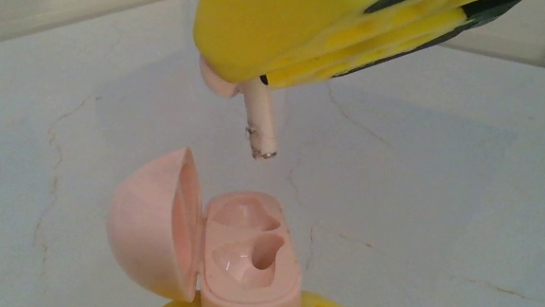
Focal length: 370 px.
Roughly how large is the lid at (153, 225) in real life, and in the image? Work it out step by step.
Physical span ≈ 2.7 cm
Endpoints: (151, 290), (157, 159)
Span in the image = √((157 − 151)² + (290 − 159)²) = 131 px
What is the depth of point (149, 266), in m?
0.066
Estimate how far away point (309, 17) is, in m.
0.061
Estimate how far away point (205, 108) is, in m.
0.355
